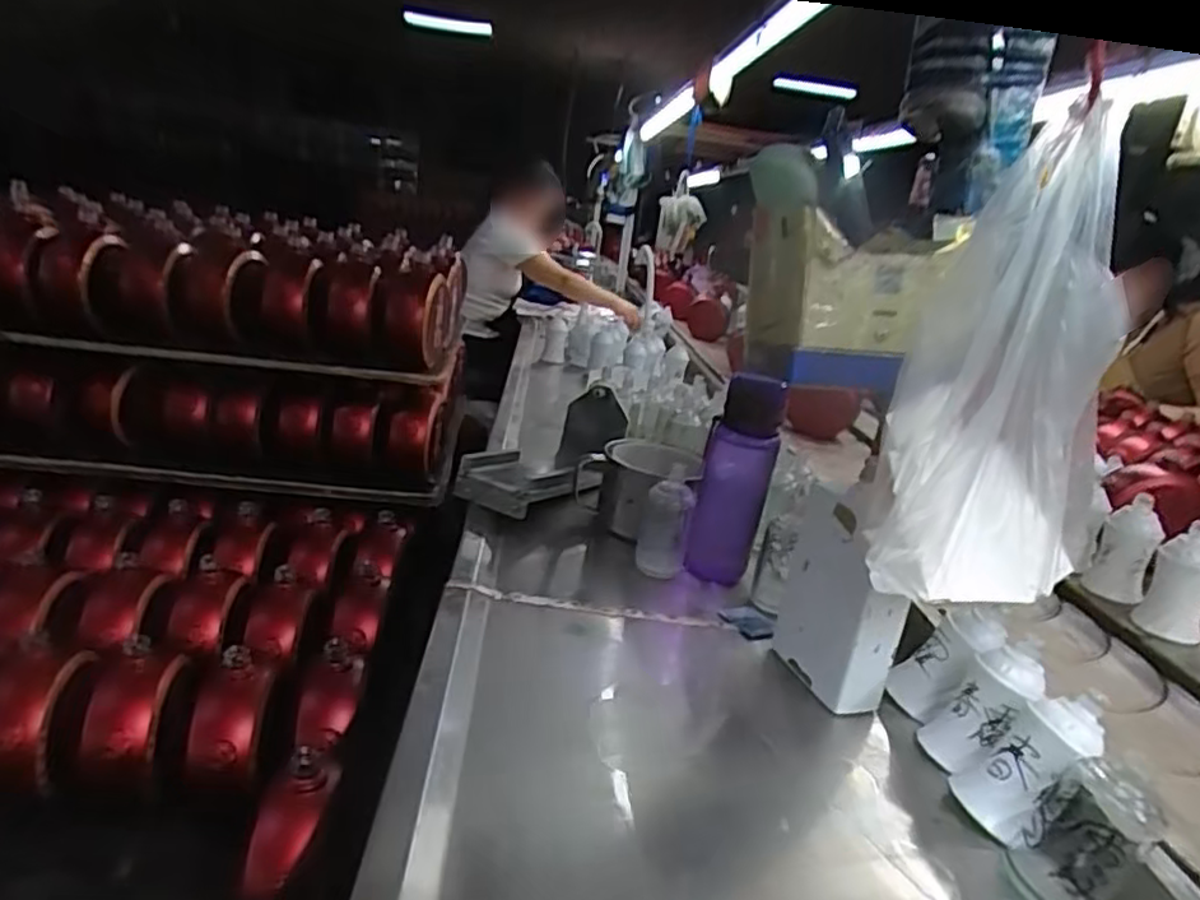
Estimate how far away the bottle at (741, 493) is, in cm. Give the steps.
Edges: (762, 375), (705, 581)
True size ≈ 23.5 cm
Size in the image = √((762 − 705)² + (581 − 375)²) = 214 px
Focal length ≈ 760 px
Distance from the camera = focal length × true size / size in the image = 760 × 23.5 / 214 = 83.5 cm
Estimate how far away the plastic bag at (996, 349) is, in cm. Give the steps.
Edges: (1080, 99), (976, 601)
True size ≈ 33.5 cm
Size in the image = √((1080 − 976)² + (601 − 99)²) = 513 px
Distance from the camera = focal length × true size / size in the image = 760 × 33.5 / 513 = 49.6 cm
